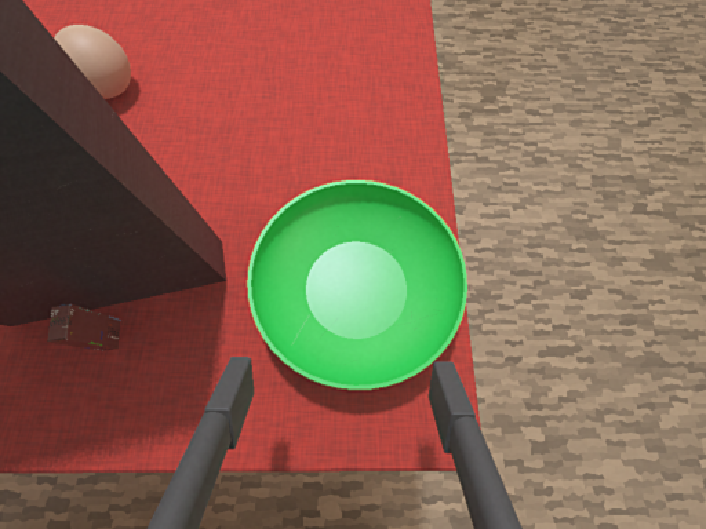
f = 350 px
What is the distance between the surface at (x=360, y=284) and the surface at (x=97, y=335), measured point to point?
18.3 centimetres
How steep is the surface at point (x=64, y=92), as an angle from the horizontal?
90 degrees
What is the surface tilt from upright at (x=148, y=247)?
0 degrees
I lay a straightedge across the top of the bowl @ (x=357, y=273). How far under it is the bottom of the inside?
3.5 centimetres
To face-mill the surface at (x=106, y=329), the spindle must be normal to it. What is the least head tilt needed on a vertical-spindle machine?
90 degrees
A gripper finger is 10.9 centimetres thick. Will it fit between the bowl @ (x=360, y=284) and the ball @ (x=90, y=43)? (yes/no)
yes
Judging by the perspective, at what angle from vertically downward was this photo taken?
20 degrees
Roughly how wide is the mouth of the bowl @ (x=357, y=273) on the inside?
14.4 centimetres
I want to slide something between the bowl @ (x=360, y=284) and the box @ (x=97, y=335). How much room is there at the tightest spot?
10.4 centimetres
